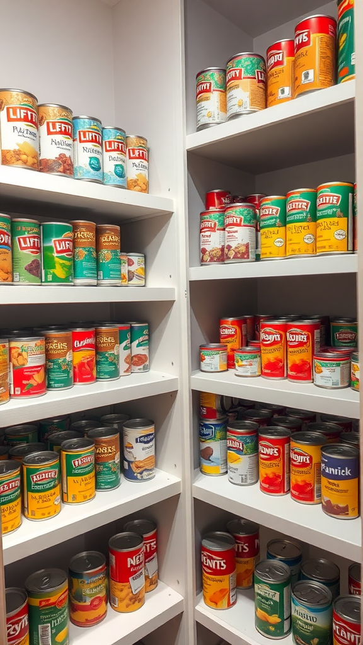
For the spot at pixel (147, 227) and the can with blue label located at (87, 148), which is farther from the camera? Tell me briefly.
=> It would be the spot at pixel (147, 227).
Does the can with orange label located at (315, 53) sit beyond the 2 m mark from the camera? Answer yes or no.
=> No.
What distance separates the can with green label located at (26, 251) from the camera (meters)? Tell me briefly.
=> Its depth is about 0.876 m.
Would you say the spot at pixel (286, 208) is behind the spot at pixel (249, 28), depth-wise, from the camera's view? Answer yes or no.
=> No.
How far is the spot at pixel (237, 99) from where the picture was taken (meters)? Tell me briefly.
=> Looks like 0.947 m.
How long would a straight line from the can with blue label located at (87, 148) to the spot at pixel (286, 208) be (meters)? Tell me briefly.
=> Best guess: 0.328 m.
